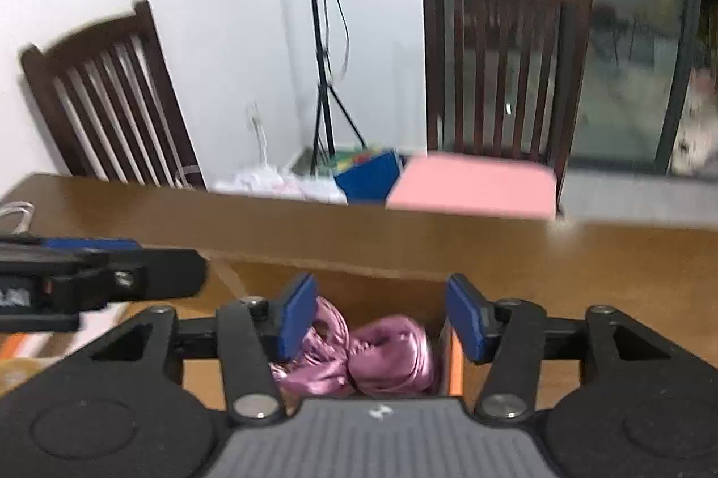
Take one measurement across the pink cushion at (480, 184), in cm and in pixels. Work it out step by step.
Physical size ≈ 36.5 cm
Endpoints: (399, 178), (556, 191)
Size in pixels = √((556 - 399)² + (191 - 178)²) = 158 px
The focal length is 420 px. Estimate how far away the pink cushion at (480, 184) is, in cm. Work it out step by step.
Depth = focal length · physical size / size in pixels = 420 · 36.5 / 158 = 97.0 cm
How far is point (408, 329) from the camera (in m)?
0.251
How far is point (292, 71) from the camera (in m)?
1.805
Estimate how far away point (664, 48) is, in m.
1.517
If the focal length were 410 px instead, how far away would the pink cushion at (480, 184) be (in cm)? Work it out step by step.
Depth = focal length · physical size / size in pixels = 410 · 36.5 / 158 = 94.7 cm
